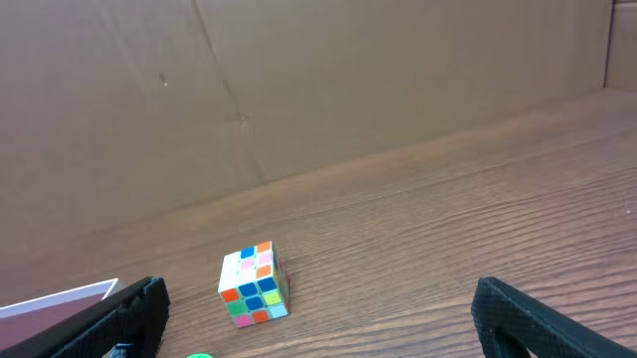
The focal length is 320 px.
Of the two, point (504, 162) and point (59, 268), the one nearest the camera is point (504, 162).
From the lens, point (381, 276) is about 34.2 cm away.
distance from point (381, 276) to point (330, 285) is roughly 5.6 cm
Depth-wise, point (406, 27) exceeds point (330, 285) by 17.8 cm.
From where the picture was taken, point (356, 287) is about 33.9 cm away.
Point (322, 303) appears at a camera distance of 33.3 cm.
